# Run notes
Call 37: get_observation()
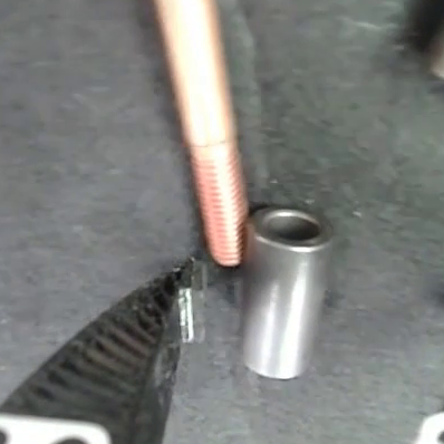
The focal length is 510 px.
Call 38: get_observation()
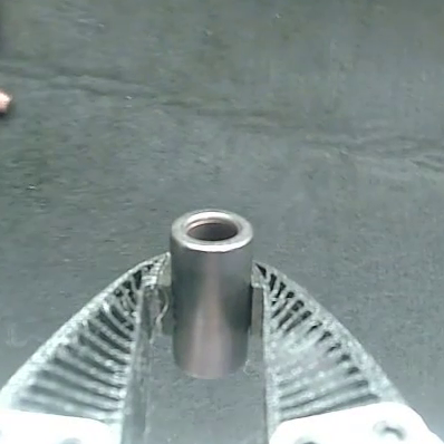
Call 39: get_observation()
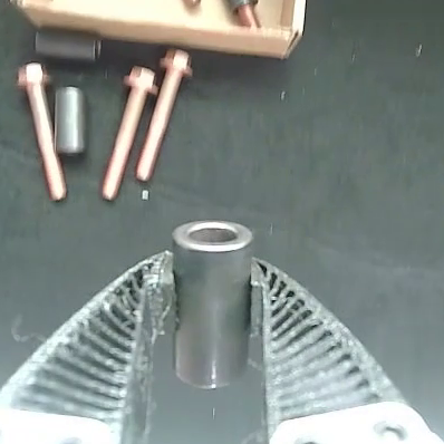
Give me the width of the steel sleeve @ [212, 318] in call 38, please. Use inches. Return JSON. {"answer_in": 0.8}
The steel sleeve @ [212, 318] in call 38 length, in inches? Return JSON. {"answer_in": 1.6}
